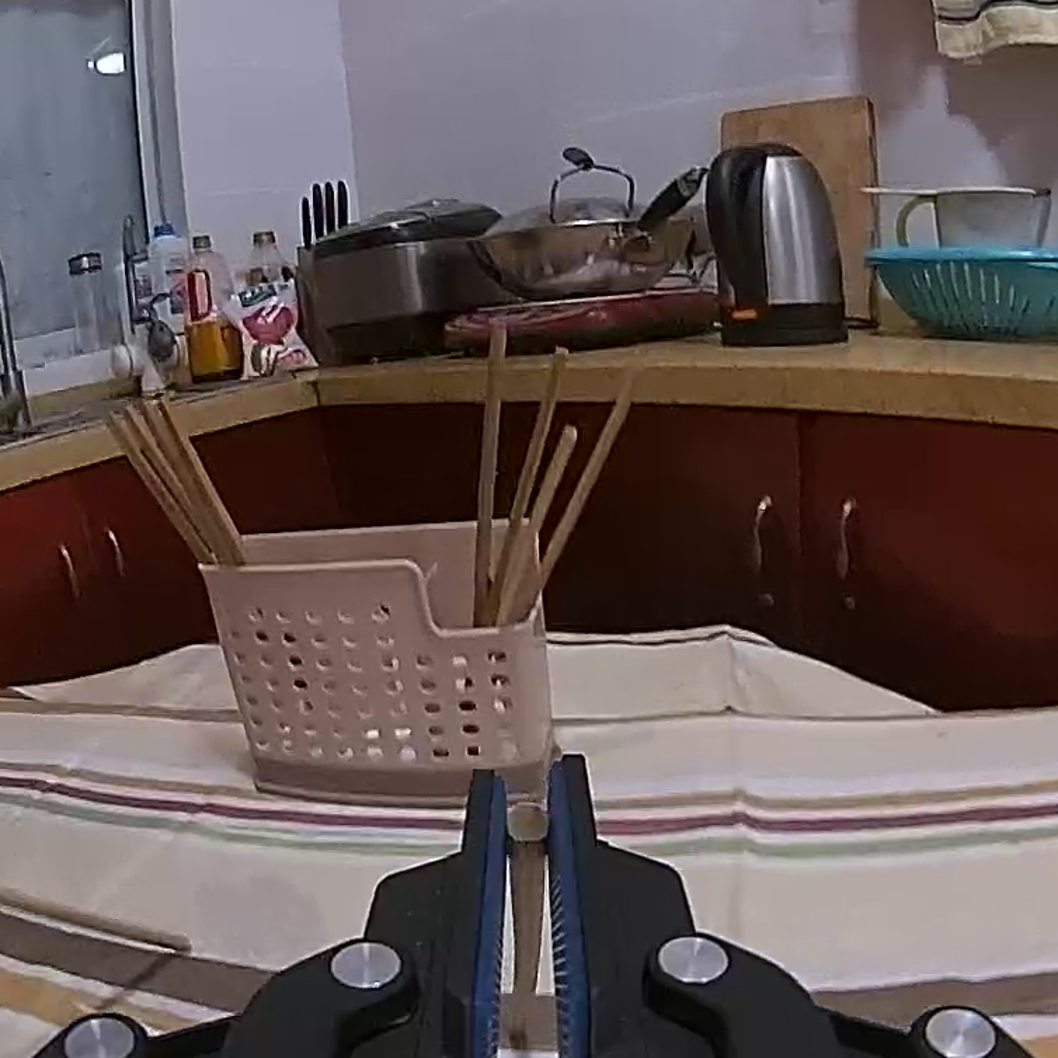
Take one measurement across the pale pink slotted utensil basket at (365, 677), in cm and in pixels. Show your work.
Physical size ≈ 15.5 cm
Opposite edges: (369, 529), (386, 798)
Size in pixels = √((386 − 369)² + (798 − 529)²) = 270 px
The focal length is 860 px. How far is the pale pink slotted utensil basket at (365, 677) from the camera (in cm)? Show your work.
Depth = focal length × physical size / size in pixels = 860 × 15.5 / 270 = 49.4 cm
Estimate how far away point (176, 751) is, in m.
0.558
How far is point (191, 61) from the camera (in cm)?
146.1
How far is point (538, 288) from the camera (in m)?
1.120
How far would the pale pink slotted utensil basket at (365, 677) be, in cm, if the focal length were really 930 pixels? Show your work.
Depth = focal length × physical size / size in pixels = 930 × 15.5 / 270 = 53.4 cm
